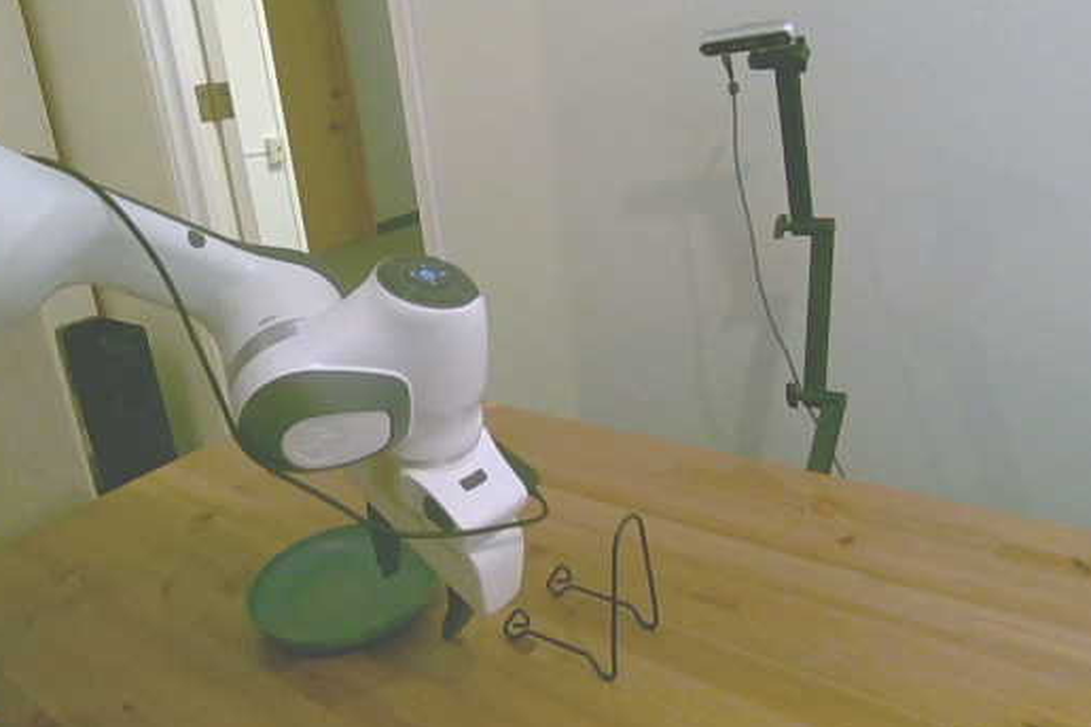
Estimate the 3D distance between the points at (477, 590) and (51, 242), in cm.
37.7
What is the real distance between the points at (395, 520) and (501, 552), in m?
0.120
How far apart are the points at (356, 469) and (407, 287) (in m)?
0.239
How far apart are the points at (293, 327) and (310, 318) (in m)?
0.012
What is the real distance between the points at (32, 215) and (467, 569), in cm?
38.2
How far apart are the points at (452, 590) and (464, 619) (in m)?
0.054
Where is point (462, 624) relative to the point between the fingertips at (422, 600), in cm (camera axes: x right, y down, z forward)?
3.7, 0.5, -3.9
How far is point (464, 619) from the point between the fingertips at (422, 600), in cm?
5.7
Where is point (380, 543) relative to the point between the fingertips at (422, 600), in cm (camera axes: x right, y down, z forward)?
-3.8, -5.1, 0.0
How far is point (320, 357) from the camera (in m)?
0.523
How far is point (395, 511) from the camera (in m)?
0.678
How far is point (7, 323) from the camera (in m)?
0.432
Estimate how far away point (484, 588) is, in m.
0.599
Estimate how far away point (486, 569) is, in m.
0.591
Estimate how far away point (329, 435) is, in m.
0.527
